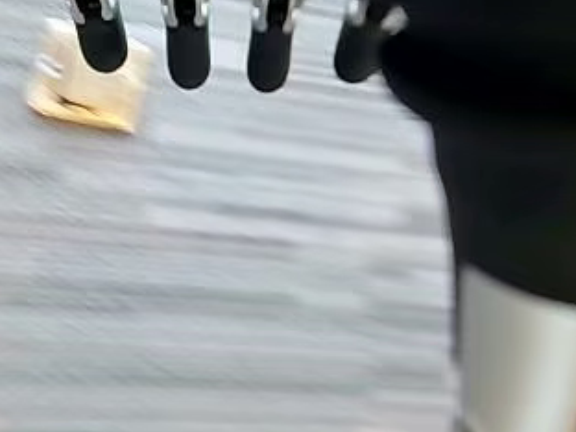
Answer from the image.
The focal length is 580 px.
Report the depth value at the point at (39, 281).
~610 millimetres.
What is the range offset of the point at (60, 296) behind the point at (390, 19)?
~488 millimetres.
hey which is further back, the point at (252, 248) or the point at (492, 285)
The point at (252, 248).
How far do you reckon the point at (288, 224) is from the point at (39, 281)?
~281 millimetres.
